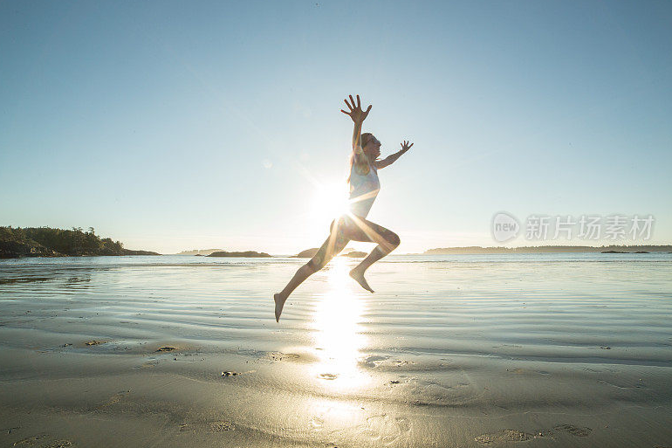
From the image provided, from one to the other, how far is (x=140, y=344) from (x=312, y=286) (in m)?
8.97

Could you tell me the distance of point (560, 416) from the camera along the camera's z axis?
8.70 ft

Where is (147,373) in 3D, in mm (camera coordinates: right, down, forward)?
(-2024, 1603, 3769)

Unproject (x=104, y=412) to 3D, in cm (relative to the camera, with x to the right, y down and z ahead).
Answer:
(-187, 153, 284)

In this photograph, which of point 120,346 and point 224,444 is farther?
point 120,346

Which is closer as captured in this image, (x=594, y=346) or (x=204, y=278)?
(x=594, y=346)

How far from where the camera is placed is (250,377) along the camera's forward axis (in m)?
3.60

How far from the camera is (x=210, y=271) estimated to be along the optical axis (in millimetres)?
25464

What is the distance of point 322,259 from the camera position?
4.73 metres

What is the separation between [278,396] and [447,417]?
56.1 inches

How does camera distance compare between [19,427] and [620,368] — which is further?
[620,368]

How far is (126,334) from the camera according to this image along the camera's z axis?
5631 mm

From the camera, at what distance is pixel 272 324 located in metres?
6.39

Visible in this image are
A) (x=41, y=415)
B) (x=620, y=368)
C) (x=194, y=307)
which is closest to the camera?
(x=41, y=415)

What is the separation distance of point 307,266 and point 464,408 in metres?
2.68

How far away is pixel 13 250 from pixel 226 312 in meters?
83.6

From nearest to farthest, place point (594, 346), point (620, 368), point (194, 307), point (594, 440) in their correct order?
point (594, 440) < point (620, 368) < point (594, 346) < point (194, 307)

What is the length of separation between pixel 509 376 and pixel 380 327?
106 inches

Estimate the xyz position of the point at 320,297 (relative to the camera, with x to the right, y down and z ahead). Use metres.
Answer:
(-0.44, 2.15, 10.24)

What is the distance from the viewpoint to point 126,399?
3.09 meters

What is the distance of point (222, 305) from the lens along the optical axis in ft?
28.7

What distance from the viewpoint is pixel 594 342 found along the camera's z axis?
15.5 feet

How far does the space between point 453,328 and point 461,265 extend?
28.6 m
